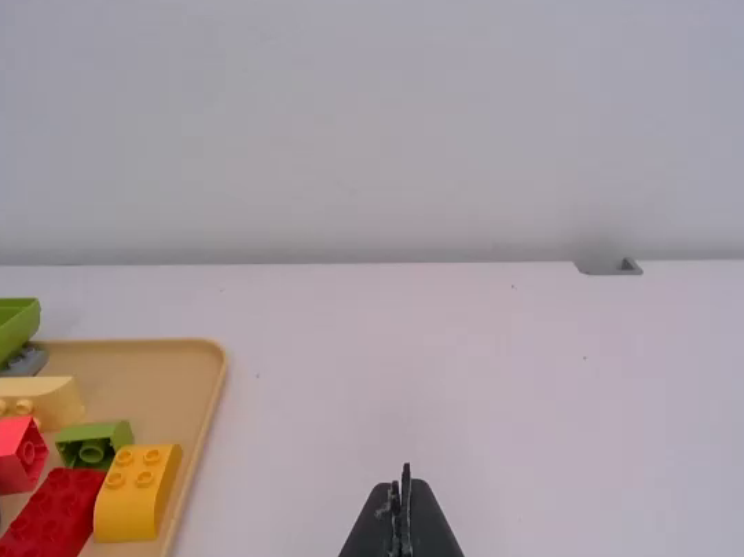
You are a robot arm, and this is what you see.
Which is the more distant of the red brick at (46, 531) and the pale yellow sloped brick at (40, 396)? The pale yellow sloped brick.
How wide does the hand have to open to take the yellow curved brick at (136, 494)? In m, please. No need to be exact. 0.04 m.
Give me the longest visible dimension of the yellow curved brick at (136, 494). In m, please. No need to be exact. 0.05 m.
